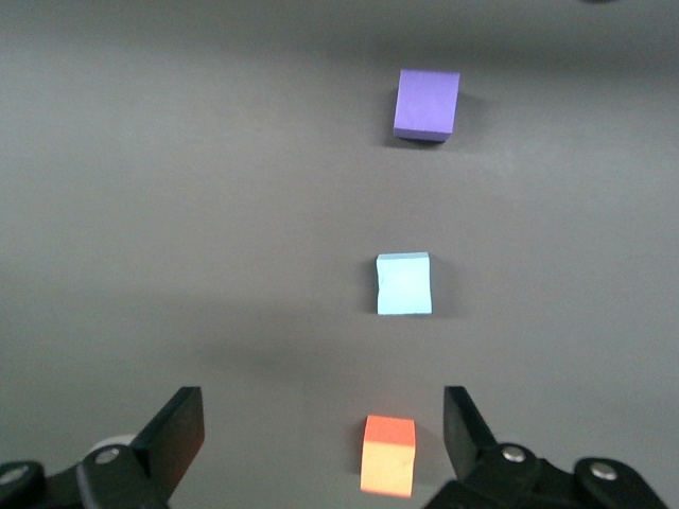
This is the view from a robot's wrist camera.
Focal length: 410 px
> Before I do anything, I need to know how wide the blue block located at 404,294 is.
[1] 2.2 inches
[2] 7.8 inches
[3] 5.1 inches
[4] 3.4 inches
1
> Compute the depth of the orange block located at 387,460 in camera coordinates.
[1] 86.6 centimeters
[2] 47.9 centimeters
2
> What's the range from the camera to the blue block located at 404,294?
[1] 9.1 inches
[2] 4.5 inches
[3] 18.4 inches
3
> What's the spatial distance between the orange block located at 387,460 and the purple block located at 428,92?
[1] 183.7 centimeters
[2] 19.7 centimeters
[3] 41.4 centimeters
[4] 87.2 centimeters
3
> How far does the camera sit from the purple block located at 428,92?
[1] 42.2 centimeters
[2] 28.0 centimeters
1
